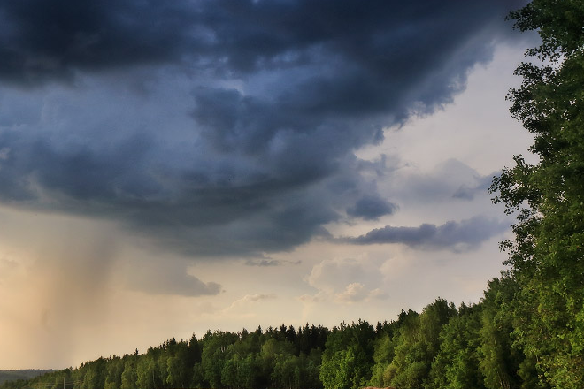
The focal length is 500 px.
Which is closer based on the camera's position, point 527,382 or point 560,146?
point 560,146

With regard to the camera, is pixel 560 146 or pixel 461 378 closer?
pixel 560 146

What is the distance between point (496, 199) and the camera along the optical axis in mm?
23313

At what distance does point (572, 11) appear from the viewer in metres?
17.3

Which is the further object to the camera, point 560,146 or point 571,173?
point 560,146

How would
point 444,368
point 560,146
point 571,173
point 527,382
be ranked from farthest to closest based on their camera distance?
point 444,368 > point 527,382 > point 560,146 > point 571,173

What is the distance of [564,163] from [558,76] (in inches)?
181

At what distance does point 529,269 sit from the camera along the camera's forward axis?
21018mm

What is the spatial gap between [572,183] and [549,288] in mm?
4811

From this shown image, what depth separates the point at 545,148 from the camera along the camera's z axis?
23.1m

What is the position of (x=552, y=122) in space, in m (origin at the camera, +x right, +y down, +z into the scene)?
(10.70, -2.92, 21.24)

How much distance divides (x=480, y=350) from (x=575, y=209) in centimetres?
5889

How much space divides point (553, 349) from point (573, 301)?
6.33 metres

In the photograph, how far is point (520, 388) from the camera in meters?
67.9

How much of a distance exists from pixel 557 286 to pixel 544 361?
633 cm

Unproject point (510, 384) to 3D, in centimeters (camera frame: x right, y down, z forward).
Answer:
(2949, 2581, 6768)

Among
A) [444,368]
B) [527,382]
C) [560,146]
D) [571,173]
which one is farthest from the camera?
[444,368]

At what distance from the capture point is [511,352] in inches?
2645

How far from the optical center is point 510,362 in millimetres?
68289

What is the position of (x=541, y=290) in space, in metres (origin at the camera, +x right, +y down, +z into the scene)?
(9.89, 3.84, 20.07)

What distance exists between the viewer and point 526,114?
975 inches

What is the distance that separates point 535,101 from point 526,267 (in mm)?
7256

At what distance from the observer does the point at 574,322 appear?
1897 centimetres
